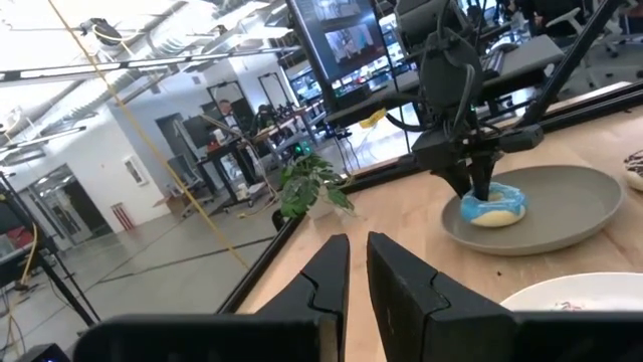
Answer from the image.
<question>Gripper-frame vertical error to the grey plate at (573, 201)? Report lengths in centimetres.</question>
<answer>Down: 9.6 cm</answer>
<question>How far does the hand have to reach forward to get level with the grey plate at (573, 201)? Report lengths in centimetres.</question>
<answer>26.1 cm</answer>
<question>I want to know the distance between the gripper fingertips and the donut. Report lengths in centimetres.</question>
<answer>35.1 cm</answer>
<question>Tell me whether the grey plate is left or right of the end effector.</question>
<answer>Right</answer>
